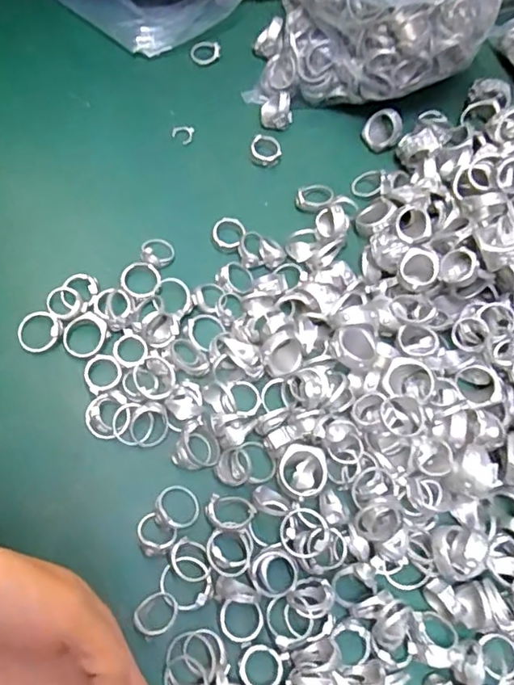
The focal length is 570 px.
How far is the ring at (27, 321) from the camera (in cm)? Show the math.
Opposite edges: (16, 332), (62, 332)
Real span: about 2.7 cm
Span in pixels = 62 - 16 = 46 px
Distance from the camera = focal length * real span / span in pixels = 570 * 2.7 / 46 = 33.5 cm
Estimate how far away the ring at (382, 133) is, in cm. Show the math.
Opposite edges: (381, 109), (381, 152)
Real span: about 3.1 cm
Span in pixels = 152 - 109 = 43 px
Distance from the camera = focal length * real span / span in pixels = 570 * 3.1 / 43 = 41.1 cm
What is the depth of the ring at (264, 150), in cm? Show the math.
Opposite edges: (265, 134), (265, 167)
Real span: about 2.3 cm
Span in pixels = 167 - 134 = 33 px
Distance from the camera = focal length * real span / span in pixels = 570 * 2.3 / 33 = 39.7 cm
